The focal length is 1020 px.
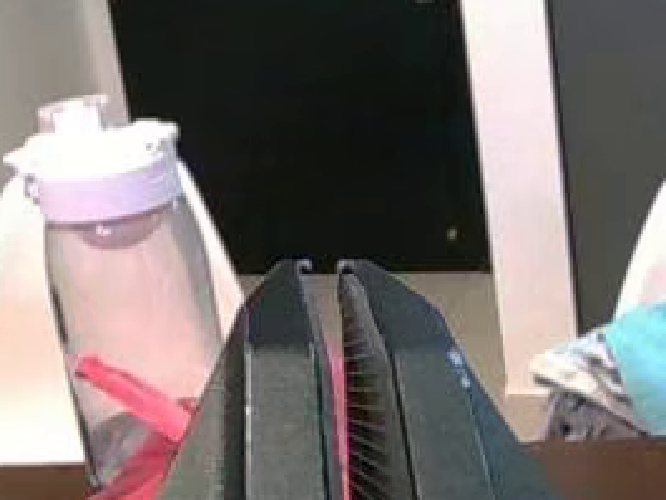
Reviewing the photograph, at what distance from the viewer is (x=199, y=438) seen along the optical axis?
82 mm

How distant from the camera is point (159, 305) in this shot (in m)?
0.44

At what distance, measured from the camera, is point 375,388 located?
3.45 inches

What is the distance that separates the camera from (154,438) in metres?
0.41

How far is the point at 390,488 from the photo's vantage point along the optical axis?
78 mm

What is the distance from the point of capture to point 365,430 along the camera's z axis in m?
0.09

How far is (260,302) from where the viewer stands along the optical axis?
0.10 meters

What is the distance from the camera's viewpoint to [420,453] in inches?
3.11

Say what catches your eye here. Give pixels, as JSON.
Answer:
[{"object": "water bottle", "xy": [121, 302]}]

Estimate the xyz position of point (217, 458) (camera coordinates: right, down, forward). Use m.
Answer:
(-0.009, 0.016, 0.079)
